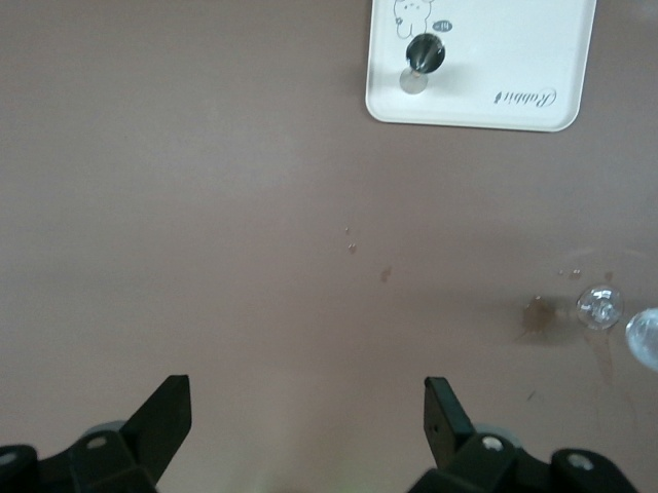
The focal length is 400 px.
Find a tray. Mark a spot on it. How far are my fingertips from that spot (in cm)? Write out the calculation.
Where the fingertips would meet: at (307, 401), depth ≈ 16.4 cm
Tray: at (492, 41), depth ≈ 57.1 cm
Forward = object depth - fingertip depth = 57.1 - 16.4 = 40.7 cm
Right of the fingertips ≈ 24.3 cm
Down from the fingertips ≈ -36.5 cm
Distance = √(forward² + right² + down²) = √(40.7² + 24.3² + (-36.5)²) = 59.8 cm
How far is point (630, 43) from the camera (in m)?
0.558
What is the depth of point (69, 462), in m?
0.100
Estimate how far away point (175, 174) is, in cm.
64.0
